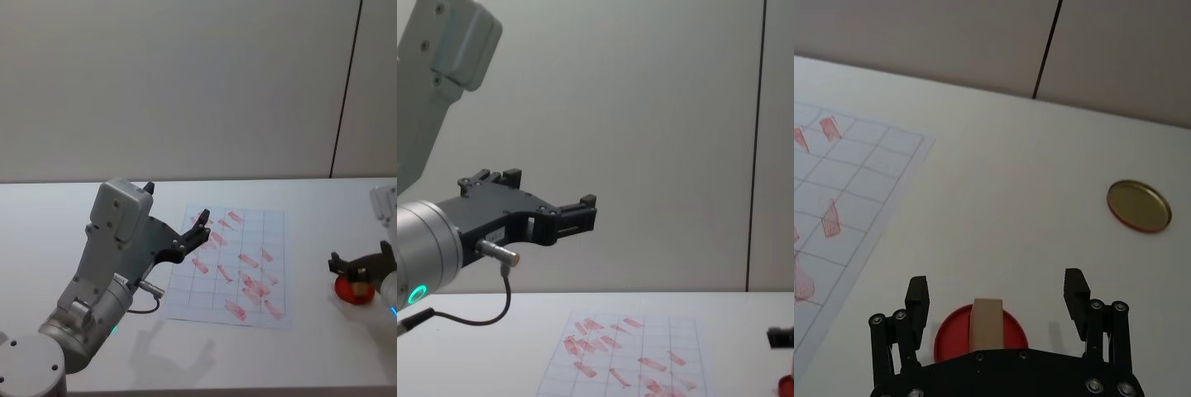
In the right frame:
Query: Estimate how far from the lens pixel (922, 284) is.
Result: I'd say 16.2 centimetres.
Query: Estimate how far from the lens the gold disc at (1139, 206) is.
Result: I'd say 32.8 centimetres.
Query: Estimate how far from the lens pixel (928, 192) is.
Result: I'd say 30.0 centimetres.
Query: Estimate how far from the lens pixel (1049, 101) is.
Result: I'd say 42.7 centimetres.
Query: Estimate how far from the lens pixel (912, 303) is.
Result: I'd say 15.5 centimetres.
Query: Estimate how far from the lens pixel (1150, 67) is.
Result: I'd say 38.1 centimetres.
